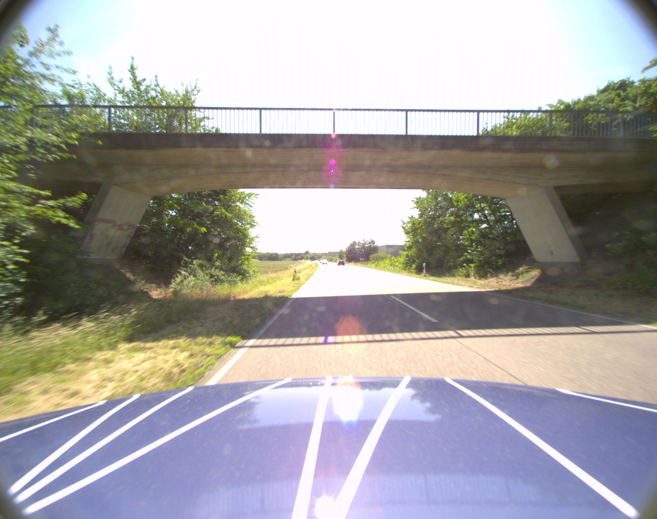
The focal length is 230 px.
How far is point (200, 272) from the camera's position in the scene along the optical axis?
12.4 m

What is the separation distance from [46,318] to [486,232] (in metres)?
19.0

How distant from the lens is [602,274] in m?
8.36

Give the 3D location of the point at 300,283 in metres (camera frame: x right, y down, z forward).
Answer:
(-1.99, 1.46, 15.99)

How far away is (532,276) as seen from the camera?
10631mm

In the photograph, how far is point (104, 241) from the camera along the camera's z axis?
395 inches

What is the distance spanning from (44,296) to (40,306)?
610 millimetres

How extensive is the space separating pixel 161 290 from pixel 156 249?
5487mm

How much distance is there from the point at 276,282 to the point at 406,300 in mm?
10512

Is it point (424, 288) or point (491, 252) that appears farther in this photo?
point (491, 252)

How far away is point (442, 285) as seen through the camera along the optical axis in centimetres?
1314

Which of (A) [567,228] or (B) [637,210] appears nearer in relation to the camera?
(A) [567,228]

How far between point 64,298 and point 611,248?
16.6 metres

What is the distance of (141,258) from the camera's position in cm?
1283

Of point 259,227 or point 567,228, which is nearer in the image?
point 567,228

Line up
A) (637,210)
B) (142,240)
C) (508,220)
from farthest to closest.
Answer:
(508,220), (142,240), (637,210)

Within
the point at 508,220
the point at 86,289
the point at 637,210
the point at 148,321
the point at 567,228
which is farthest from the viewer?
the point at 508,220

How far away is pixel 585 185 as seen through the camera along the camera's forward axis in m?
9.55

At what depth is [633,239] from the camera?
771 centimetres

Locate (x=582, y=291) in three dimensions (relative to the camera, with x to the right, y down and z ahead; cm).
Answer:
(900, 104, 822)

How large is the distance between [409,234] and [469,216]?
632 cm

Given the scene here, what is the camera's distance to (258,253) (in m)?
21.6

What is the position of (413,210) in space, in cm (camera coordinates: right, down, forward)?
(862, -535, 2387)
